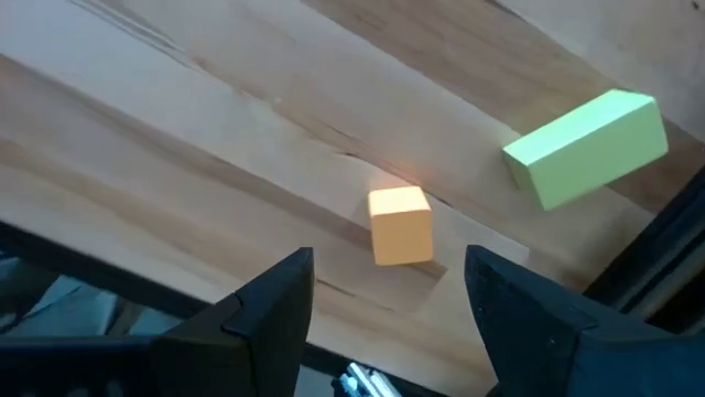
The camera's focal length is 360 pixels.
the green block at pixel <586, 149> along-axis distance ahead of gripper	0.065 metres
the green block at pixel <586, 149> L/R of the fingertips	right
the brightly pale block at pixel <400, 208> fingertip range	0.067 metres
